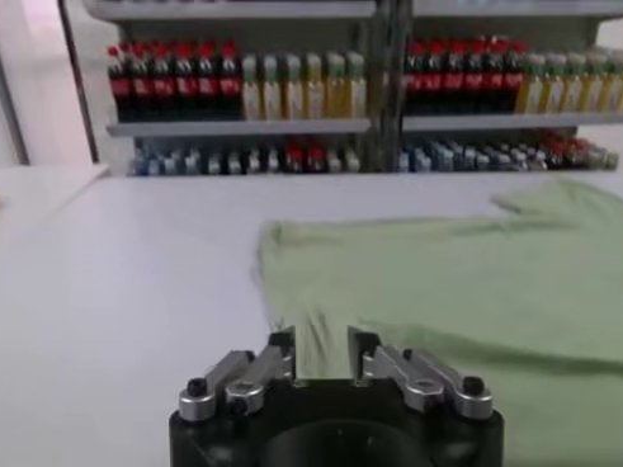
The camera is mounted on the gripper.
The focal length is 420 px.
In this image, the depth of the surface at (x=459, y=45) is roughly 1.42 m.
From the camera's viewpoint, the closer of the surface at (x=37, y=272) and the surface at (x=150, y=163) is the surface at (x=37, y=272).
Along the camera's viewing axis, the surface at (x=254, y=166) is 1.48 m out.
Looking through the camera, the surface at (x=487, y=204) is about 0.60 m away.
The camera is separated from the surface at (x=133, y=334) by 0.34 m.
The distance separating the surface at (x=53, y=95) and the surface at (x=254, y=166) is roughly 1.19 m.
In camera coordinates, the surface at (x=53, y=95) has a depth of 1.94 m.
